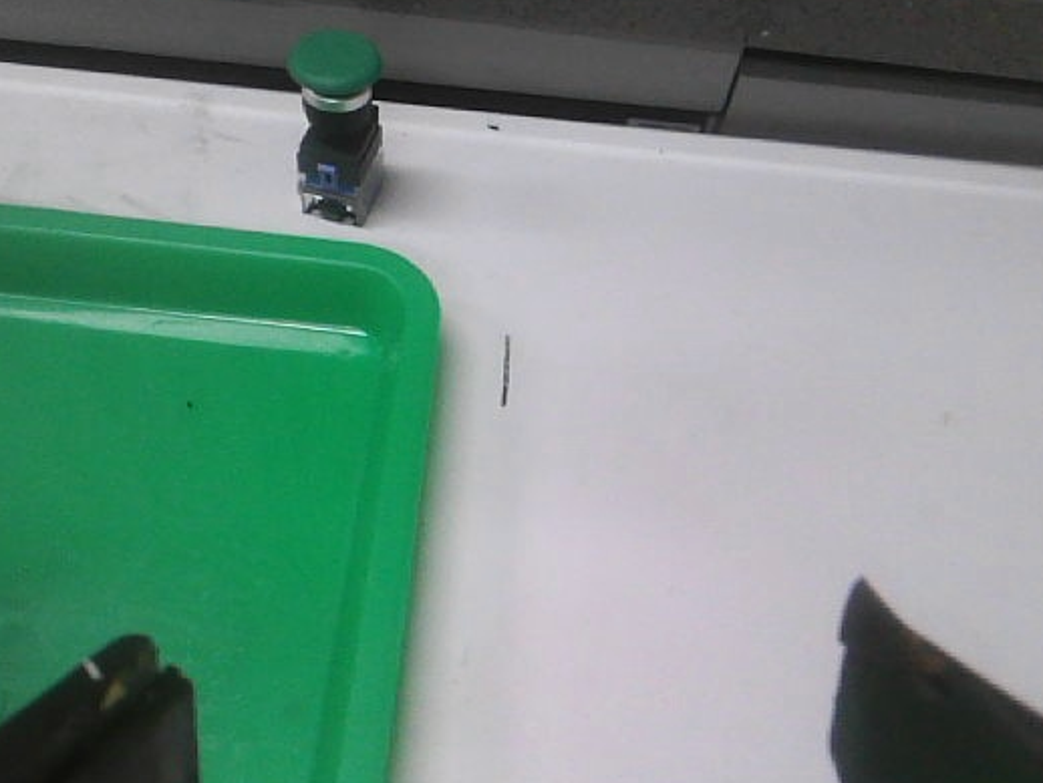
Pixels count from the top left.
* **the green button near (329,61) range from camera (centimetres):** 40
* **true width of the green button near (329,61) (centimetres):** 4
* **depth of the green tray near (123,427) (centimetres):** 38
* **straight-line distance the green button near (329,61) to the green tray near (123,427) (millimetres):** 168
